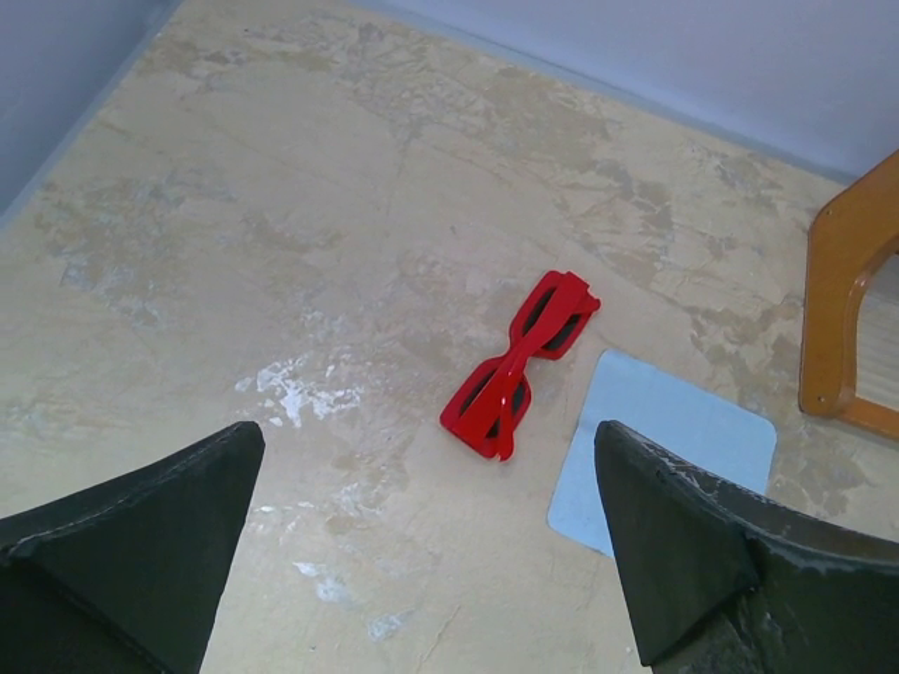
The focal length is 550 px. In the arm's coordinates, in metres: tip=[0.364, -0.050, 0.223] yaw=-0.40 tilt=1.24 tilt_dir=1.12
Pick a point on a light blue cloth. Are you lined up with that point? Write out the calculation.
Light blue cloth: at (728, 441)
Going straight down, the gripper lands at: (391, 514)
Offset right in the image ≈ 0.233 m
Offset up in the image ≈ 0.052 m
Image right, in the arm's axes = (cos(yaw), sin(yaw)) = (cos(-0.40), sin(-0.40)) = (0.921, -0.389)
Image up, in the arm's axes = (-sin(yaw), cos(yaw)) = (0.389, 0.921)
Move = offset right × image right + offset up × image up = 0.233 × (0.921, -0.389) + 0.052 × (0.389, 0.921) = (0.235, -0.043) m
Goal = tip + move = (0.364, -0.050) + (0.235, -0.043) = (0.599, -0.093) m
Length of the move = √(0.235² + (-0.043)²) = 0.239 m
Lined up (within 0.02 m)? 0.239 ≥ 0.02, so no
